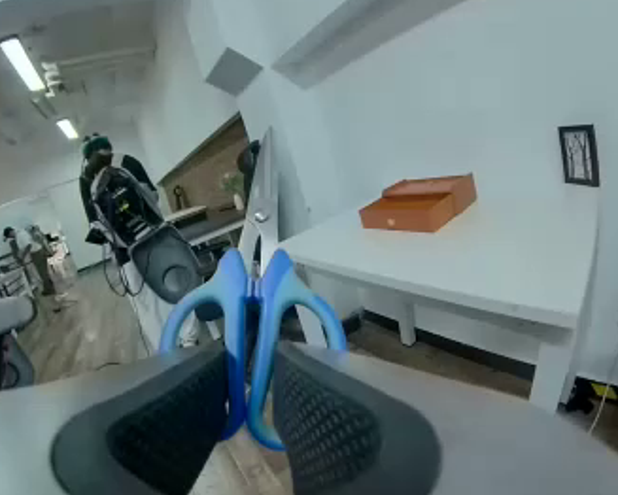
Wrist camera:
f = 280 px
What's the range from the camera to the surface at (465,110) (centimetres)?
Approx. 86.7 centimetres.

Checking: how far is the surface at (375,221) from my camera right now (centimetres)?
Approx. 86.4 centimetres.

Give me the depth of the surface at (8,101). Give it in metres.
Approx. 2.585 metres.

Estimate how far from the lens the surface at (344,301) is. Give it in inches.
Approx. 68.1 inches.

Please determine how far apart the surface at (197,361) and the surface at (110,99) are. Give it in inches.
Approx. 217.3 inches.

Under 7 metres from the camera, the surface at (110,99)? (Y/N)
Y.

